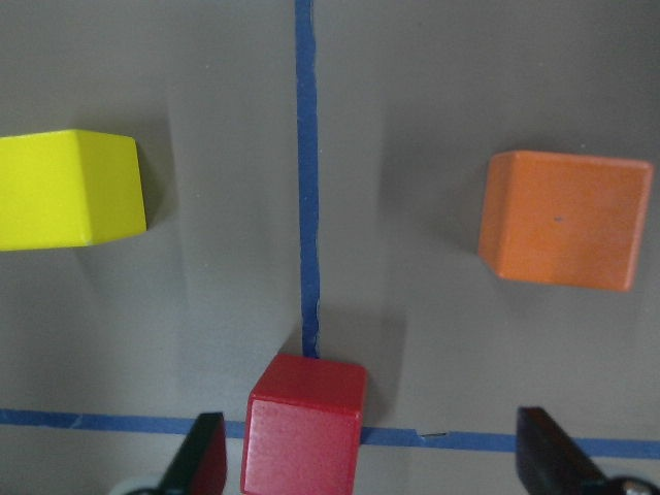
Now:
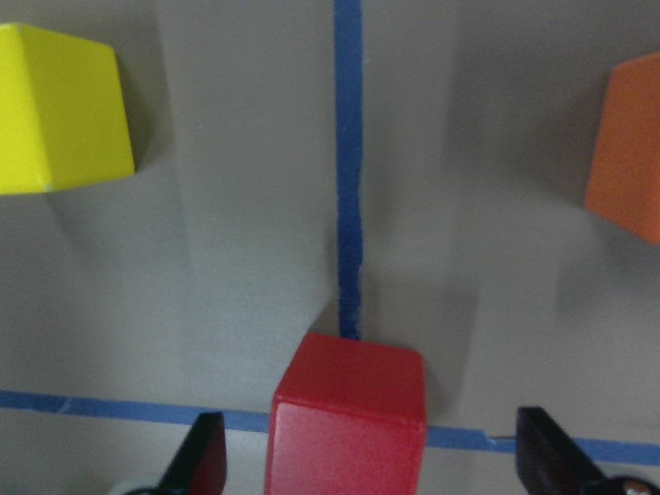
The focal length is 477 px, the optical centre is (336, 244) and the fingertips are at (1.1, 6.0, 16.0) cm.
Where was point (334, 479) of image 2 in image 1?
[295, 459]
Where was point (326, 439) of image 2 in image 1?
[289, 427]
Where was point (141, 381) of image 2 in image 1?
[143, 398]
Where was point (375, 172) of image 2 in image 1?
[328, 230]
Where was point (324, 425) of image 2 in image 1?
[287, 416]
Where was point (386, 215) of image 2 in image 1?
[336, 261]
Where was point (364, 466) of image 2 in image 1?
[317, 448]
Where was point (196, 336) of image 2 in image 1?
[189, 359]
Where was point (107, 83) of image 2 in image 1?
[130, 165]
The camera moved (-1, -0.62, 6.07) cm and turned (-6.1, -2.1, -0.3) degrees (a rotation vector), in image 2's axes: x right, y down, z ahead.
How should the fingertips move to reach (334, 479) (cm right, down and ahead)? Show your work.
Same point in image 1: (295, 459)
Lens distortion: small
Corrected for the turn = (295, 459) rotated by (6.1, 2.1, 0.3) degrees = (313, 400)
Shift in y = 400 − 479 = -79 px
Pixels from centre = 400 − 244 = 156 px
Depth = (focal length × move down − pixels from centre × move ahead) ÷ shift = (477 × (-0.62) − 156 × 6.07) ÷ (-79) = (-295.74 − 946.92) ÷ (-79) = -1242.66 ÷ (-79) = 15.7 cm
Right of the camera = (x − centre x) × depth ÷ focal length = (334 − 336) × 15.7 ÷ 477 = -0.1 cm
Down from the camera = (y − centre y) × depth ÷ focal length = (479 − 244) × 15.7 ÷ 477 = 7.7 cm
From the fingertips = (right, down, depth) − fingertips = (-0.1, 7.7, 15.7) − (1.1, 6.0, 16.0) = (-1.2, 1.7, -0.3) cm
Between the fingers? maybe
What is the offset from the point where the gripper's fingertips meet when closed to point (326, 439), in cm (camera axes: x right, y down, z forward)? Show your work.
Same point in image 1: (289, 427)
Lens distortion: small
Corrected for the turn = (289, 427) rotated by (6.1, 2.1, 0.3) degrees = (307, 370)
Shift in y = 370 − 439 = -69 px
Pixels from centre = 370 − 244 = 126 px
Depth = (focal length × move down − pixels from centre × move ahead) ÷ shift = (477 × (-0.62) − 126 × 6.07) ÷ (-69) = (-295.74 − 764.82) ÷ (-69) = -1060.56 ÷ (-69) = 15.4 cm
Right of the camera = (x − centre x) × depth ÷ focal length = (326 − 336) × 15.4 ÷ 477 = -0.3 cm
Down from the camera = (y − centre y) × depth ÷ focal length = (439 − 244) × 15.4 ÷ 477 = 6.3 cm
From the fingertips = (right, down, depth) − fingertips = (-0.3, 6.3, 15.4) − (1.1, 6.0, 16.0) = (-1.4, 0.3, -0.6) cm
Between the fingers? yes
